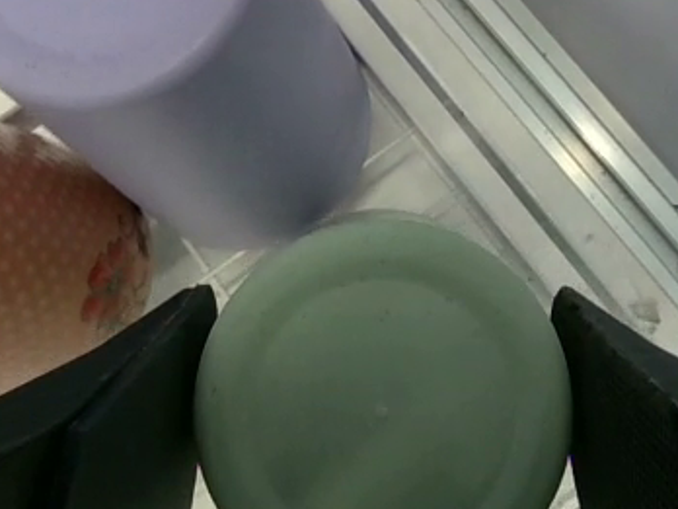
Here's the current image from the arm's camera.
When you look at this photo, can you tell me which of the two, the upturned light green cup at pixel (x=382, y=404) or the surface at (x=203, y=309), is positioned farther away from the camera that took it? Use a full sentence.

Checking the upturned light green cup at pixel (x=382, y=404) against the surface at (x=203, y=309), the farther from the camera turns out to be the surface at (x=203, y=309).

How much distance separates the camera from the surface at (x=328, y=244)? Use a full sentence.

The surface at (x=328, y=244) appears at a camera distance of 12.0 centimetres.

Guess how far the surface at (x=665, y=316) is from the lens. Use a full sentence.

In this image, the depth of the surface at (x=665, y=316) is roughly 28.8 centimetres.

